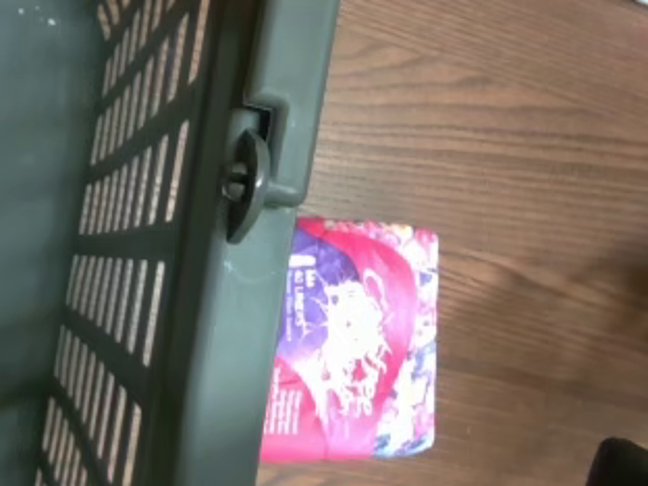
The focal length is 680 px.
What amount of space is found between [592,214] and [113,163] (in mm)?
365

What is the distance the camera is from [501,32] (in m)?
0.489

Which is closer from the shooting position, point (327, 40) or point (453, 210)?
point (327, 40)

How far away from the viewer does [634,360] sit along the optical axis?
0.523 meters

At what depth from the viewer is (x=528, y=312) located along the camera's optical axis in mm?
490

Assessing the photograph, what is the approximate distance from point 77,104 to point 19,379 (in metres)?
0.154

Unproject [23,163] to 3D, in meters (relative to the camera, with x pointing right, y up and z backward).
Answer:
(-0.164, 0.044, -0.349)

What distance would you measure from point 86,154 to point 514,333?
308mm

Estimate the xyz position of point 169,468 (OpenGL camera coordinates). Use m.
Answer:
(-0.031, -0.045, -0.131)

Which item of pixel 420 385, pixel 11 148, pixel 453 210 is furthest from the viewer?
pixel 453 210

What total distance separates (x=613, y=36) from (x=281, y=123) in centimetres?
46.8

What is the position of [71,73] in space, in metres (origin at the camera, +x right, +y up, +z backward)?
(-0.141, 0.095, -0.359)

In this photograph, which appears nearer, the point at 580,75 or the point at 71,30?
the point at 71,30

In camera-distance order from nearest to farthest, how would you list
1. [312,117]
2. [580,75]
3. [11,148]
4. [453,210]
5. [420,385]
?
[312,117] → [11,148] → [420,385] → [453,210] → [580,75]

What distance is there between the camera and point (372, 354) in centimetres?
37.8

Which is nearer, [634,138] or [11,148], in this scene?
[11,148]

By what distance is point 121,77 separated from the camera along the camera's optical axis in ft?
0.944

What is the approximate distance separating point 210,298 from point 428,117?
358 mm

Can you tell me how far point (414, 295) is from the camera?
395 millimetres

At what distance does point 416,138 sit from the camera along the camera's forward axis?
46.1 centimetres

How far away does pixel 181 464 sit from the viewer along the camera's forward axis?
12.9 centimetres

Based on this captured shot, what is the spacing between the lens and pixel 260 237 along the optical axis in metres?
0.136

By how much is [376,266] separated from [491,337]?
134 mm
